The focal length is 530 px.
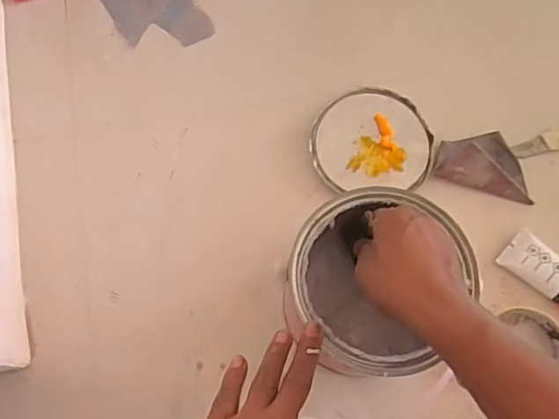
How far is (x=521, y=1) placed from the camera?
733 millimetres

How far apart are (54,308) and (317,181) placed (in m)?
0.323

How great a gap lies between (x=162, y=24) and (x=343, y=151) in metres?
0.285

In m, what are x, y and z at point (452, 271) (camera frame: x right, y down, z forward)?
(0.120, 0.043, 0.372)

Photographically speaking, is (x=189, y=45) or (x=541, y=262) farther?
(x=189, y=45)

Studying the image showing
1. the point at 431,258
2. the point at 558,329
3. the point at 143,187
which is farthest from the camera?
the point at 143,187

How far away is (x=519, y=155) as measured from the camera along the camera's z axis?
24.85 inches

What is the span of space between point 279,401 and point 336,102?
15.12 inches

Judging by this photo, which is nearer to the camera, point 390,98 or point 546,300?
point 546,300

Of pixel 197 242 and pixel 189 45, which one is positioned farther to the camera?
pixel 189 45

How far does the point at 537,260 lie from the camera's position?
1.884 ft

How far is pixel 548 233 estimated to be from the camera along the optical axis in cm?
60.7

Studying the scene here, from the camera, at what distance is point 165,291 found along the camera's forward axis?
1.911ft

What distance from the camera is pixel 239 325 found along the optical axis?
1.862ft

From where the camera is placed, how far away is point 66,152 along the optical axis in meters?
0.626

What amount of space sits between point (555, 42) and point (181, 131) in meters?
0.499

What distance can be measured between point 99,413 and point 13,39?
1.537 feet

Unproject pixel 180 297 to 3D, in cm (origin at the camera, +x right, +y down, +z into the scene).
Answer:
(-10.9, 9.7, 57.9)

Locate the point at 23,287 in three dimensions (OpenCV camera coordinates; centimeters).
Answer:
(-28.2, 8.6, 57.9)

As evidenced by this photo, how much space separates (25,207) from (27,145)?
0.249 feet

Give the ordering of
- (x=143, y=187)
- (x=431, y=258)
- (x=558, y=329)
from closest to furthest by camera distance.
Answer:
1. (x=431, y=258)
2. (x=558, y=329)
3. (x=143, y=187)

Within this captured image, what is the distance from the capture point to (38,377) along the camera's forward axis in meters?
0.551

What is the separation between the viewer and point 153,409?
547 millimetres
